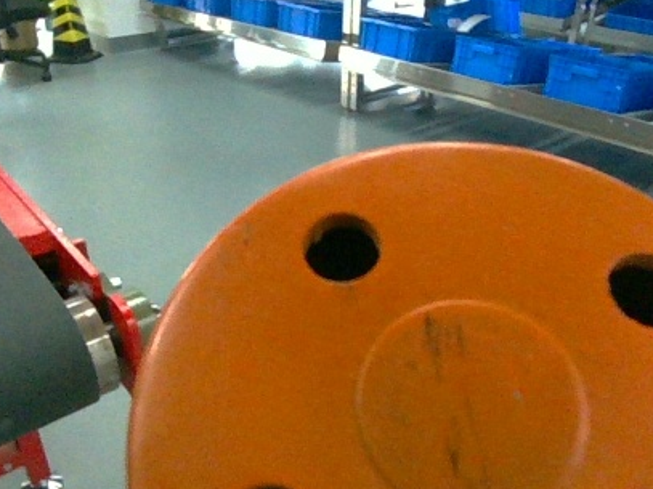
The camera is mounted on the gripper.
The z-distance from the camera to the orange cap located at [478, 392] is 69 mm.
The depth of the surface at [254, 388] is 72 mm.
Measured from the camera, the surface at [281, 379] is 72 mm away.
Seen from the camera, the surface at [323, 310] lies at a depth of 76 mm.
